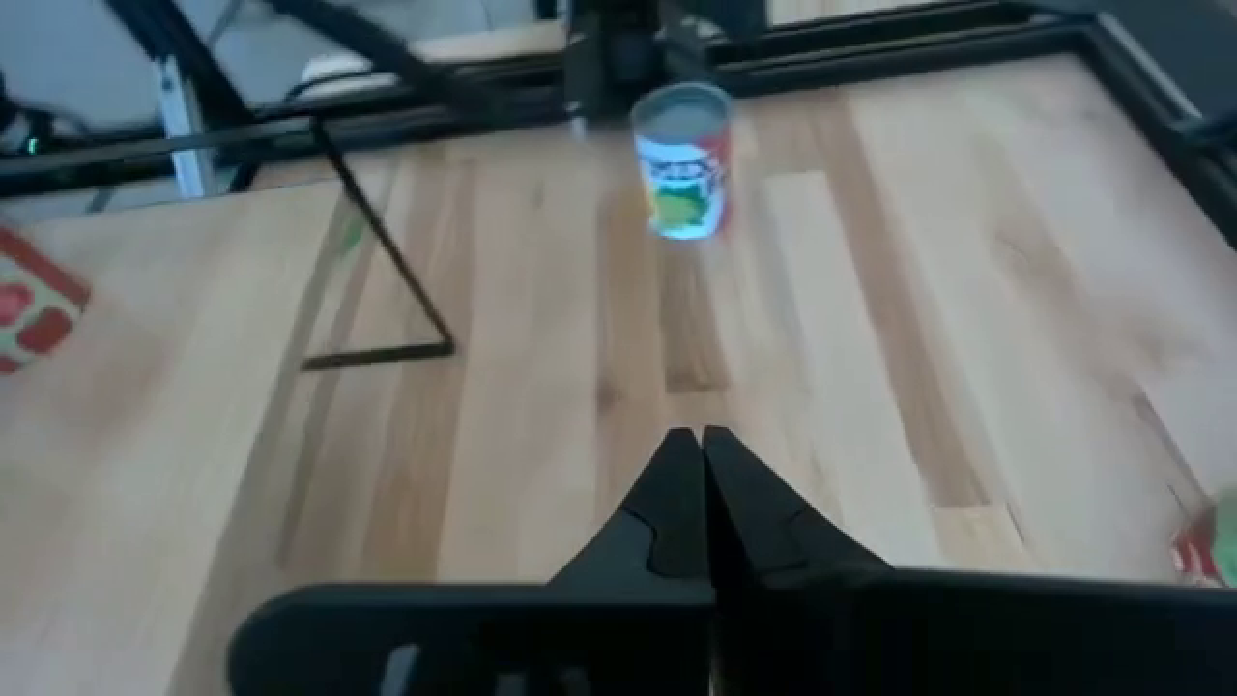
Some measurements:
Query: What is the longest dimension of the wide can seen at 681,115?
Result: 10.5 cm
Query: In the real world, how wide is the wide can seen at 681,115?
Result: 5.9 cm
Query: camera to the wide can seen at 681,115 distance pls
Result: 41.3 cm
